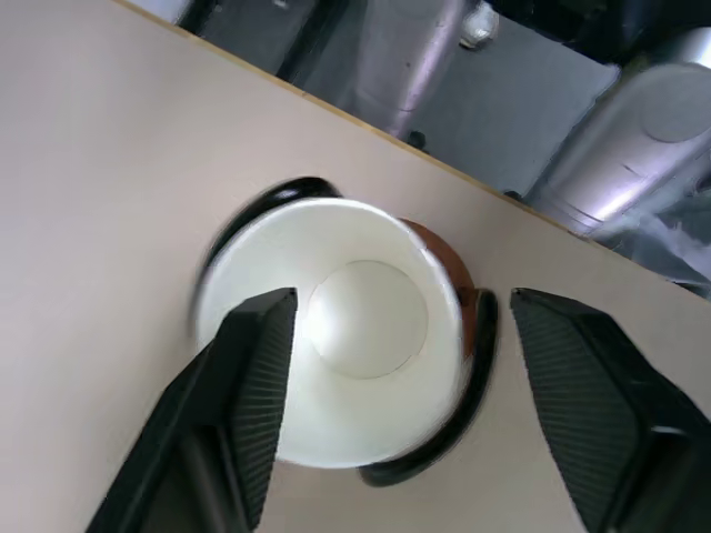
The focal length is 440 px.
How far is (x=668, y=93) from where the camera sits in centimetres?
31.1

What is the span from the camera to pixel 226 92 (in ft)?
0.841

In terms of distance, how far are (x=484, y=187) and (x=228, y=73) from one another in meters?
0.163

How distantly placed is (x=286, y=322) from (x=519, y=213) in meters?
0.173

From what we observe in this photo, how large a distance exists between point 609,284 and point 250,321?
0.213 metres

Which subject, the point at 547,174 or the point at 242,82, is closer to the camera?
the point at 242,82

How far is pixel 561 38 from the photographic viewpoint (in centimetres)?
35.1

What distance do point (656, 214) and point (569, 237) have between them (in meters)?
0.629

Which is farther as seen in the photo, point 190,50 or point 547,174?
point 547,174

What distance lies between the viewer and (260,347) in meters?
0.073

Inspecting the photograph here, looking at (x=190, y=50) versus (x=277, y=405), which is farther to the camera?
(x=190, y=50)

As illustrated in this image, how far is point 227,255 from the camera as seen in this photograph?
0.465 feet

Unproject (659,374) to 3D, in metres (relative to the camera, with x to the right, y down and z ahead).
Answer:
(0.046, 0.016, 0.066)

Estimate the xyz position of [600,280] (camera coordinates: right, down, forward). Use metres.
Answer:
(0.128, 0.006, 0.226)

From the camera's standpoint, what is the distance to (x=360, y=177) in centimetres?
24.6

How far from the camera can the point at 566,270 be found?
0.742ft

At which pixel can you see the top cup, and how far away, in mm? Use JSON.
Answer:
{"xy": [362, 332], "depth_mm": 205}

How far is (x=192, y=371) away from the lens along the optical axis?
0.070m
